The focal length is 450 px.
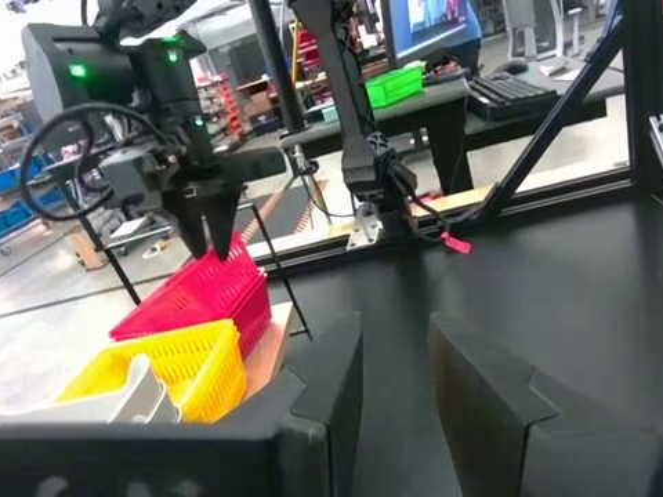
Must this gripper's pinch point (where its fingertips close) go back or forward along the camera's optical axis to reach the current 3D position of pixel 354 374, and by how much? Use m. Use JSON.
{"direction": "back", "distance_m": 0.029}

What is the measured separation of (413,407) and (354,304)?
0.21 m

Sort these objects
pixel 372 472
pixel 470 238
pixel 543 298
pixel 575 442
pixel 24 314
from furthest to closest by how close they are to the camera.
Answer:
pixel 24 314 > pixel 470 238 > pixel 543 298 > pixel 372 472 > pixel 575 442

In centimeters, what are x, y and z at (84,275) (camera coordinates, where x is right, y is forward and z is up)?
(-202.9, 379.3, -22.4)

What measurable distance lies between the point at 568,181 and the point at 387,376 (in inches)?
16.60

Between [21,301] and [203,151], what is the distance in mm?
4104

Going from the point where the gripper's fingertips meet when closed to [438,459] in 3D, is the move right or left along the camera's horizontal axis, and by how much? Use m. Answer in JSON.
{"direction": "right", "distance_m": 0.069}

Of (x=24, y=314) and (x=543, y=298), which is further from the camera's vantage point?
(x=24, y=314)

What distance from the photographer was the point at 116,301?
120.35 inches

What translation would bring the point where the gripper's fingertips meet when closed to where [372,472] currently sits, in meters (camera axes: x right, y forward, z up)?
(0.017, 0.252, -0.163)

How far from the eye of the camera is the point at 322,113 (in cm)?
112.1

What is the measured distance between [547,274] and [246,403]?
1.710 ft

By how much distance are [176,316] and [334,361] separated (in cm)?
44.4

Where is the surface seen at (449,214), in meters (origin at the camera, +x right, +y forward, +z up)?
(0.188, 0.700, 0.053)

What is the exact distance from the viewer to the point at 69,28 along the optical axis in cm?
37.4

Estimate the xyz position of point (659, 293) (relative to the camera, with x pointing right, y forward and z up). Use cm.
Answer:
(32.7, 42.4, -4.5)

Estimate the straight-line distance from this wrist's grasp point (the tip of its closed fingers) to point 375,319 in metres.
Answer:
0.45

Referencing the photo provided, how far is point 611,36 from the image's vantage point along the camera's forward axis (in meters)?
0.53

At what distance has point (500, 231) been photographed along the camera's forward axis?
63.8cm

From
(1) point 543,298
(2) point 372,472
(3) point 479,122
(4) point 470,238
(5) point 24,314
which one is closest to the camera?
(2) point 372,472

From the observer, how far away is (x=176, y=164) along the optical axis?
1.284ft

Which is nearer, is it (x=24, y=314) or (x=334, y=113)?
(x=334, y=113)

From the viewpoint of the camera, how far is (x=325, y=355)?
0.08 meters

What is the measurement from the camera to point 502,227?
644 millimetres

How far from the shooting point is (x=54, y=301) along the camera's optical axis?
346.4 centimetres

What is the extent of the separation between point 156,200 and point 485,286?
0.38 metres
